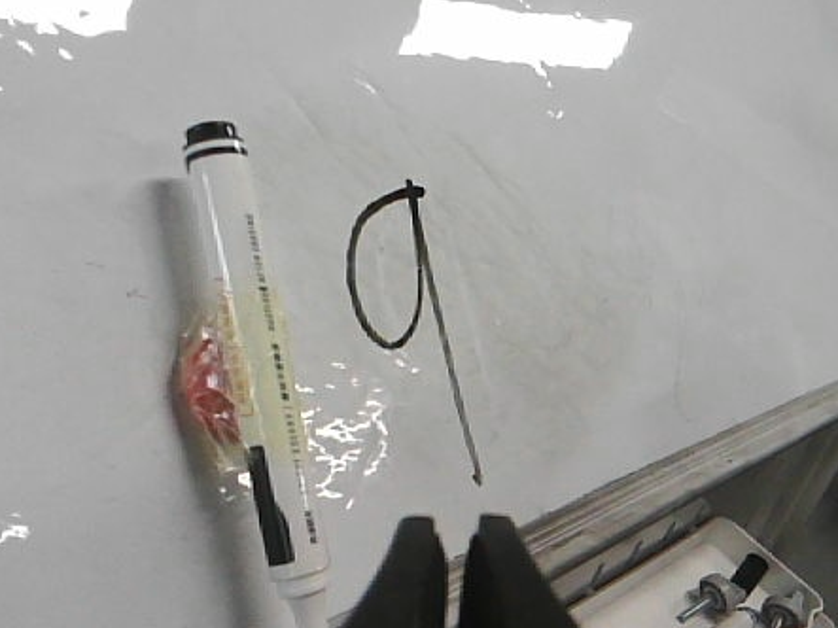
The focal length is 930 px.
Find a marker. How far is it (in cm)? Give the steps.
Pixel: (256, 347)
Endpoints: (229, 395), (294, 382)
Size in pixels = √((294 - 229)² + (395 - 382)²) = 66 px
Actual size ≈ 1.6 cm
Depth = focal length × actual size / size in pixels = 930 × 1.6 / 66 = 22.5 cm
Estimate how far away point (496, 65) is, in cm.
35.7
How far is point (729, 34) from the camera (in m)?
0.509
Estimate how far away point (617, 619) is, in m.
0.559
